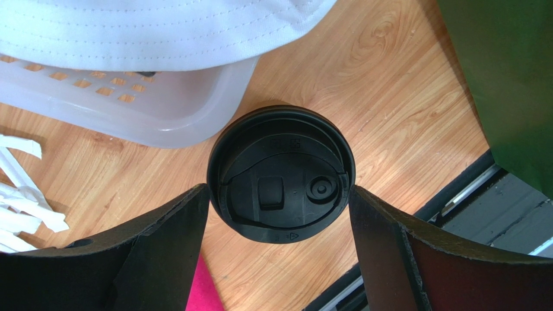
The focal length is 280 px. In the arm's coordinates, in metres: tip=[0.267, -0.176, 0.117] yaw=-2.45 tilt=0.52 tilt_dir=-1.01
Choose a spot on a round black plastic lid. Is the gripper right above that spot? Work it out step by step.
Round black plastic lid: pixel (281, 167)
Going straight down, the gripper lands at: (278, 188)
Gap right in the image ≈ 0.002 m
Gap up in the image ≈ 0.013 m
Image right, in the arm's axes = (cos(yaw), sin(yaw)) = (cos(-2.45), sin(-2.45)) = (-0.770, -0.638)
Image up, in the arm's axes = (-sin(yaw), cos(yaw)) = (0.638, -0.770)
Move = gap right · image right + gap up · image up = 0.002 · (-0.770, -0.638) + 0.013 · (0.638, -0.770) = (0.007, -0.011) m
Target = tip + move = (0.267, -0.176) + (0.007, -0.011) = (0.274, -0.187) m
Length of the move = √(0.007² + (-0.011)²) = 0.013 m
Lined up (within 0.02 m)? 0.013 < 0.02, so yes
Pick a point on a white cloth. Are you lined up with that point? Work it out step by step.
White cloth: pixel (93, 35)
Going straight down, the gripper lands at: (278, 188)
Gap right in the image ≈ -0.083 m
Gap up in the image ≈ 0.078 m
Image right, in the arm's axes = (cos(yaw), sin(yaw)) = (cos(-2.45), sin(-2.45)) = (-0.770, -0.638)
Image up, in the arm's axes = (-sin(yaw), cos(yaw)) = (0.638, -0.770)
Move = gap right · image right + gap up · image up = -0.083 · (-0.770, -0.638) + 0.078 · (0.638, -0.770) = (0.114, -0.007) m
Target = tip + move = (0.267, -0.176) + (0.114, -0.007) = (0.381, -0.183) m
Length of the move = √(0.114² + (-0.007)²) = 0.114 m
Lined up (within 0.02 m)? 0.114 ≥ 0.02, so no
